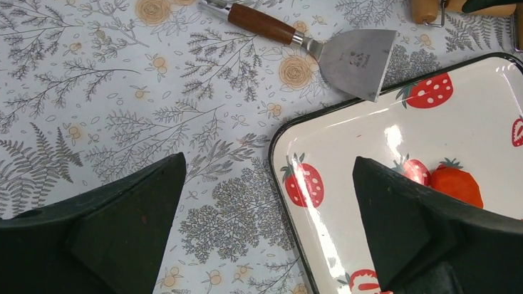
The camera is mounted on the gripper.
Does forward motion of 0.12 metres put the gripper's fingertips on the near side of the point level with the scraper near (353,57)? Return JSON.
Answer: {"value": true}
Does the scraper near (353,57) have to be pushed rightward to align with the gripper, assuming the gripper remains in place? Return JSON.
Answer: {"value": false}
